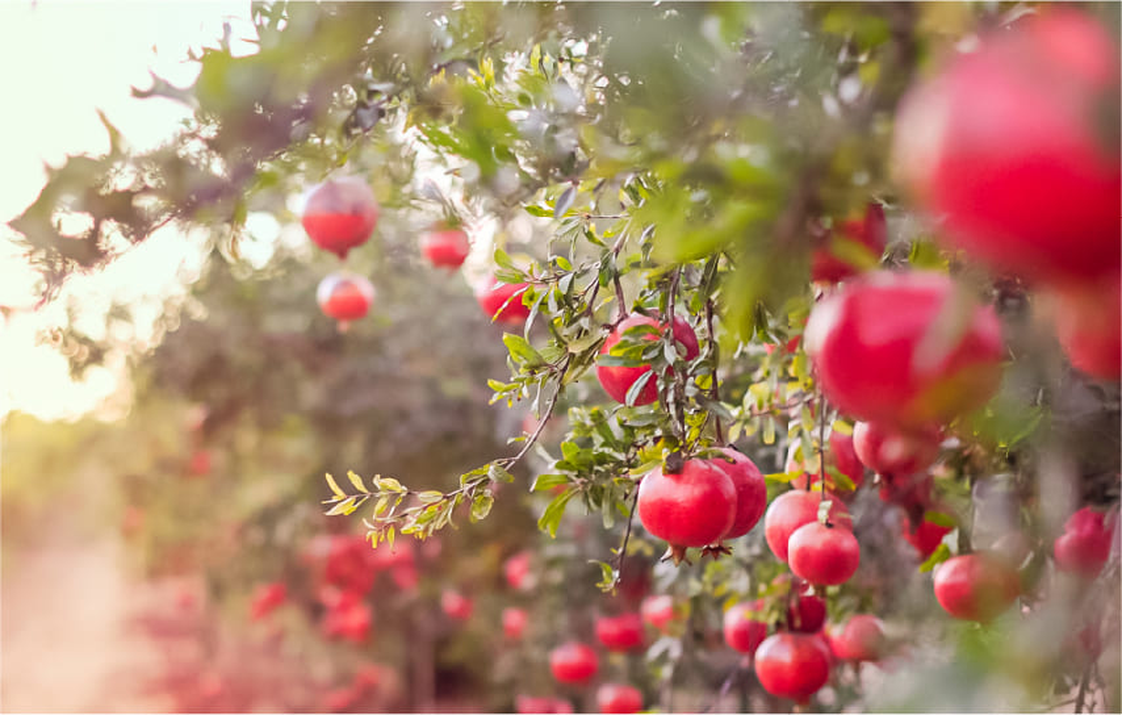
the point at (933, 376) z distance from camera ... 55.4 centimeters.
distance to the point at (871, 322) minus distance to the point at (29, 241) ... -22.5 centimeters.
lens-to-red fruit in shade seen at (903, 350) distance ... 56.2 centimeters.
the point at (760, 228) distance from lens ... 56.8 centimeters.
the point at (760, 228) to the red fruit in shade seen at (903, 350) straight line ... 9.0 centimeters.
